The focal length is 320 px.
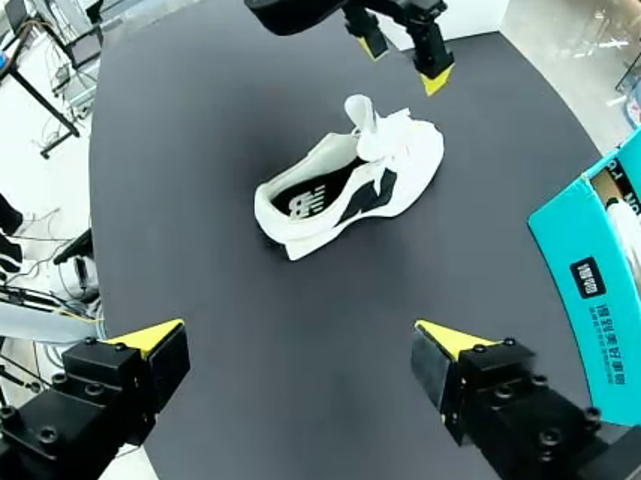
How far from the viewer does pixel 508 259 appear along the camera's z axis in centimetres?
40.9

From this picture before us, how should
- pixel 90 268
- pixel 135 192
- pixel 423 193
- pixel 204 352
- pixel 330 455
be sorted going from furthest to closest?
pixel 90 268, pixel 135 192, pixel 423 193, pixel 204 352, pixel 330 455

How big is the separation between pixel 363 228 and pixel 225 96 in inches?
13.97

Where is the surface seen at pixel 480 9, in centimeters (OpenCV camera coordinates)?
(35.0, -47.2, 46.7)

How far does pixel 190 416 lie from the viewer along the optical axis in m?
0.373

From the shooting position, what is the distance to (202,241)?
0.446m

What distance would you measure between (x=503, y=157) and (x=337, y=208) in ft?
1.056

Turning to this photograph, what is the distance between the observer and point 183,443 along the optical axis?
36.0 centimetres

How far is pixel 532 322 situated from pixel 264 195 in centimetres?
42.1

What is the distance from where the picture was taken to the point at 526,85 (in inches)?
19.62

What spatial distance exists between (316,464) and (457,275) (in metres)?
0.324

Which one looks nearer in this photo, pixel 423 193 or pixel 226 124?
pixel 423 193

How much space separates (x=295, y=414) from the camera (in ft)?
1.219

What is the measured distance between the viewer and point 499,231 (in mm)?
422

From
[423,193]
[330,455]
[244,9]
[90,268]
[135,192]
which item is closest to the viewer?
[330,455]

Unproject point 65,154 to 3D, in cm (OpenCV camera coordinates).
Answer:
(-163.9, -51.3, 147.5)

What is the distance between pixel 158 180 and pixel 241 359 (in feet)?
1.077

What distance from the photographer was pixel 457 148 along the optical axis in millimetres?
464

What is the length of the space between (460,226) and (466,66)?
350 millimetres

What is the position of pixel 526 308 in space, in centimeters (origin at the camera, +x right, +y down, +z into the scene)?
(30.5, 10.8, 38.7)

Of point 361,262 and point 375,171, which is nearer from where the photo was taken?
point 375,171

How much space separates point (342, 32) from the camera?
1.829 ft

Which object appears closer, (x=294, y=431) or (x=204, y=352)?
(x=294, y=431)
